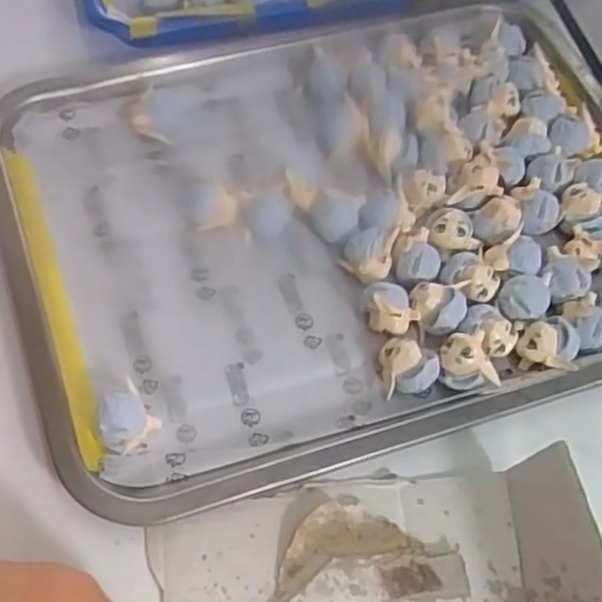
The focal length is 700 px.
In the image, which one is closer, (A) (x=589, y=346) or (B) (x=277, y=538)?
(B) (x=277, y=538)

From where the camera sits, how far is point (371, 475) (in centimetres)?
32.4

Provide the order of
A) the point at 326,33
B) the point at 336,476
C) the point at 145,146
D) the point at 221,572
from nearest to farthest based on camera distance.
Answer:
the point at 221,572
the point at 336,476
the point at 145,146
the point at 326,33

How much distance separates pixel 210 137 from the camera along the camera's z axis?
0.420 m

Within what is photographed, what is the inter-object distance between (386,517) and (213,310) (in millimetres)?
132

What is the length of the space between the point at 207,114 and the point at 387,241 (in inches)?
5.62

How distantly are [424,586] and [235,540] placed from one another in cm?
8.4

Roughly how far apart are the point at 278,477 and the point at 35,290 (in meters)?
0.149

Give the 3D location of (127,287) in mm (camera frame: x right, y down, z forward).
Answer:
(-90, -6, 356)

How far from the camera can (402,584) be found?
0.968 ft

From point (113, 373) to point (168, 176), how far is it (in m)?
0.123

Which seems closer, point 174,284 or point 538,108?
point 174,284

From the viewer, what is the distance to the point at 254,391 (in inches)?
13.29

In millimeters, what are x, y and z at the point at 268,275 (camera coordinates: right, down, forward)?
(-18, -13, 371)

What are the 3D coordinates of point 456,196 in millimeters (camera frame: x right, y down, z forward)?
(81, -54, 394)

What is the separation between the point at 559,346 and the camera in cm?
34.9

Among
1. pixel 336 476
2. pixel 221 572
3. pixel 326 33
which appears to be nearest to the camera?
pixel 221 572

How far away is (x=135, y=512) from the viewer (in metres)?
0.282

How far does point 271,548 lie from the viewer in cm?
29.8

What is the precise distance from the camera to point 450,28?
1.549 ft

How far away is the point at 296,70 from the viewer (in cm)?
43.8

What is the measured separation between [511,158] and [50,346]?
268 millimetres

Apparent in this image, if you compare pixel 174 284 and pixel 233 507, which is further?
pixel 174 284
